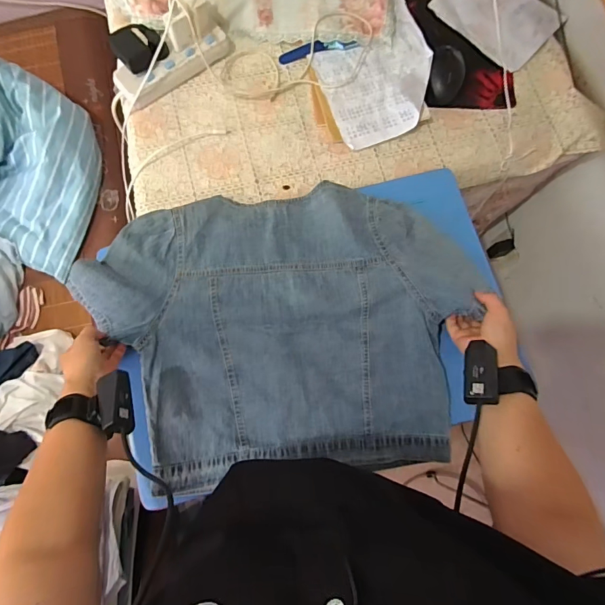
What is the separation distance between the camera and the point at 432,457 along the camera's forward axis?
57.3cm

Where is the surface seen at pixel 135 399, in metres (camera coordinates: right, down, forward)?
(-0.241, 0.139, 0.549)

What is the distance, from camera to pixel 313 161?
0.703 m

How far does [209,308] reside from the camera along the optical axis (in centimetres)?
58.3

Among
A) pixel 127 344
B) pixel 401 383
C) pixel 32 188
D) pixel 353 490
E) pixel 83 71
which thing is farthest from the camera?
pixel 83 71

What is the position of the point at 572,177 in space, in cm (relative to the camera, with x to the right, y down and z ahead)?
(53.7, -25.0, 85.8)

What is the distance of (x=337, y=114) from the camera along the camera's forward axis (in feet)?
2.361

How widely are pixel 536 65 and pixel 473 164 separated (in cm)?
24.7

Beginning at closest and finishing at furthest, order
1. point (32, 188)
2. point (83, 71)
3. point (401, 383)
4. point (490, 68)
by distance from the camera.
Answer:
point (401, 383)
point (490, 68)
point (32, 188)
point (83, 71)

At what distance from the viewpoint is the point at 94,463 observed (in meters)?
0.386

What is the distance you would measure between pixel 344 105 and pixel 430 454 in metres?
0.592

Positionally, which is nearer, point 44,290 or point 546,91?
point 546,91

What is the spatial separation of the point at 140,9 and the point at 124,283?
1.666ft

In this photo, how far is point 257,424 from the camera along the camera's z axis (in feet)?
1.848

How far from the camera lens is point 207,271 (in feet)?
1.970

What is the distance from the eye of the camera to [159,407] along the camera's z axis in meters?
0.552

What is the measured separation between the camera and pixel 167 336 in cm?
56.7

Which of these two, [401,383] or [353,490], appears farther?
[401,383]

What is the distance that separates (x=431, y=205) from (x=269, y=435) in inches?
18.03

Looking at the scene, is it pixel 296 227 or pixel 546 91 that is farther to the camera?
pixel 546 91

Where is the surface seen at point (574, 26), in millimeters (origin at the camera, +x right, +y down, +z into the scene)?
(494, -505, 791)

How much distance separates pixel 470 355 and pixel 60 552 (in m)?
0.451

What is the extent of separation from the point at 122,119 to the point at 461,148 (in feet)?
2.016
